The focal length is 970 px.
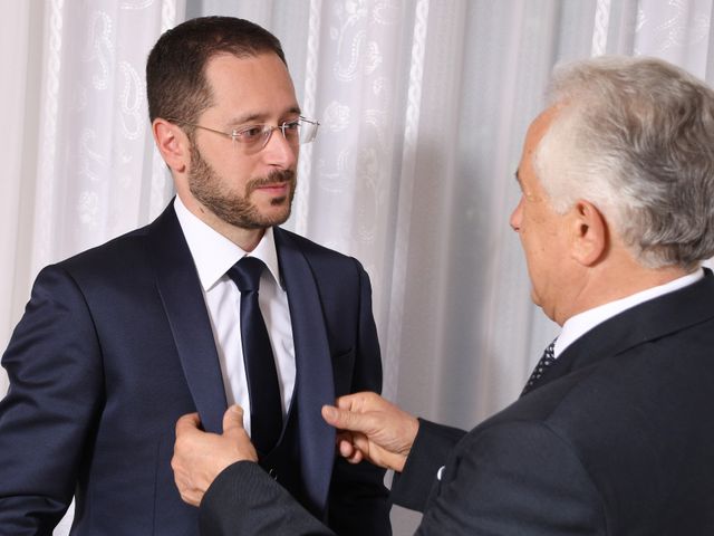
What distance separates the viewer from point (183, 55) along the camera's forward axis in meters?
1.60

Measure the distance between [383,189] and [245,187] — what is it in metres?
0.55

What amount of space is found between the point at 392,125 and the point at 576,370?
103 cm

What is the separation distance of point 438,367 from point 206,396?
2.83 ft

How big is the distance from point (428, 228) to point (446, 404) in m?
0.42

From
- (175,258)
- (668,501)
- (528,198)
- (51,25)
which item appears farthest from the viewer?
(51,25)

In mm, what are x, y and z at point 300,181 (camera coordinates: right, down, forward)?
(-121, -185, 2074)

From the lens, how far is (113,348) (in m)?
1.46

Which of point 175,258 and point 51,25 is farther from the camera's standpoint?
point 51,25

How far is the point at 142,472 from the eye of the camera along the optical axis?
1474 millimetres

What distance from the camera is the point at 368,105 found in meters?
2.04

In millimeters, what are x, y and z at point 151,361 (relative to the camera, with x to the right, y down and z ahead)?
(-314, 142, 1478)

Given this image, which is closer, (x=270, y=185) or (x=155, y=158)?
(x=270, y=185)

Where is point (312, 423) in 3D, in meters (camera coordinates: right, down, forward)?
(-0.07, 0.25, 1.56)

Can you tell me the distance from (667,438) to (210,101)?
90 centimetres

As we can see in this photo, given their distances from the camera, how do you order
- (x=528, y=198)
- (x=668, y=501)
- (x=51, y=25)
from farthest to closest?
(x=51, y=25) > (x=528, y=198) > (x=668, y=501)

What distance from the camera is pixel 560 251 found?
121 cm

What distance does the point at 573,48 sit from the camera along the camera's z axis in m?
2.23

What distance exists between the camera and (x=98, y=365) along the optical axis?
144 centimetres

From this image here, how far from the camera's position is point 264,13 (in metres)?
2.03

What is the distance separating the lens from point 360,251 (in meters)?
2.07

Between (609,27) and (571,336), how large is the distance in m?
1.24
